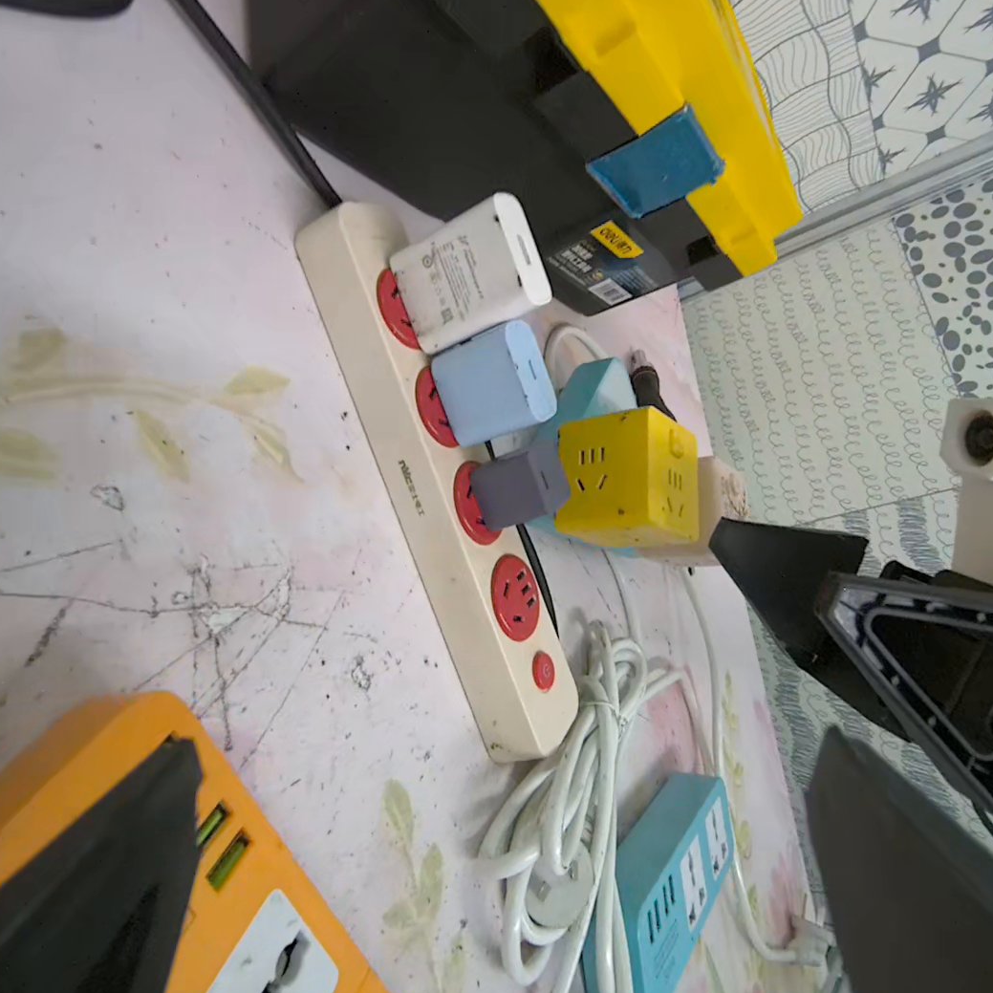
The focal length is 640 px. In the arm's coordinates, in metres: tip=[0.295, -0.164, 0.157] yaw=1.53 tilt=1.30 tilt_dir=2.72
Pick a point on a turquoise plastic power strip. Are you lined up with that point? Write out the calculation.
Turquoise plastic power strip: pixel (678, 848)
Going straight down, the gripper lands at: (71, 841)
Offset right in the picture ~ 0.302 m
Offset up in the picture ~ 0.015 m
Picture right, in the arm's axes = (cos(yaw), sin(yaw)) = (cos(1.53), sin(1.53)) = (0.041, 0.999)
Picture up, in the arm's axes = (-sin(yaw), cos(yaw)) = (-0.999, 0.041)
Move = offset right * picture right + offset up * picture up = 0.302 * (0.041, 0.999) + 0.015 * (-0.999, 0.041) = (-0.003, 0.302) m
Goal = tip + move = (0.295, -0.164) + (-0.003, 0.302) = (0.292, 0.138) m
Length of the move = sqrt((-0.003)**2 + 0.302**2) = 0.302 m
Lined up (within 0.02 m)? 0.302 >= 0.02, so no
